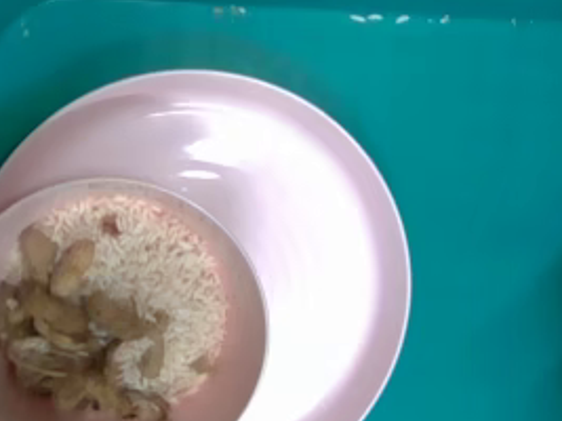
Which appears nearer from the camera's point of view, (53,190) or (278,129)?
(53,190)

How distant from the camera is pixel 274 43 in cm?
29.5

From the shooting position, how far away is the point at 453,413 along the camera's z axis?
0.34m

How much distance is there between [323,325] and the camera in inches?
12.23

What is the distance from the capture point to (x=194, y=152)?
0.940 ft

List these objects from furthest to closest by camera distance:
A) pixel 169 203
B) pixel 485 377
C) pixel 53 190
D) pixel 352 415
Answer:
pixel 485 377, pixel 352 415, pixel 169 203, pixel 53 190

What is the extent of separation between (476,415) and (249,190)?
0.16m

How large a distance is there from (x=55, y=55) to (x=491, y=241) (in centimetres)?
21.0

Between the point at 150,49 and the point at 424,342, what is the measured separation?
0.18m

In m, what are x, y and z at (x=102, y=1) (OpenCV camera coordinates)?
(-0.073, -0.085, 0.276)

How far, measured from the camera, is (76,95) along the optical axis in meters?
0.28

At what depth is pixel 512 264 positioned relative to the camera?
0.33 meters

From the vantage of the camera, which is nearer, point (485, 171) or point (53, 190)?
point (53, 190)

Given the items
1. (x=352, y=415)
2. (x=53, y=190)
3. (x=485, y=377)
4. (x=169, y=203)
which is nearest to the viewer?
(x=53, y=190)

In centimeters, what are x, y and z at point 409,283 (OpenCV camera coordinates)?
(5.3, 3.1, 29.8)

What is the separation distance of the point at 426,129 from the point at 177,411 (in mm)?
164

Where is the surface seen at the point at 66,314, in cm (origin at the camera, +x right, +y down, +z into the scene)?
(-8.3, 4.0, 25.6)

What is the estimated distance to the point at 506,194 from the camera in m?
0.33

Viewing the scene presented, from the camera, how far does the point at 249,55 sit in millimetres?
293

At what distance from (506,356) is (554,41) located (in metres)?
0.15

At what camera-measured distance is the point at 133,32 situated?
281 mm

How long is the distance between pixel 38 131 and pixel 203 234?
76 millimetres
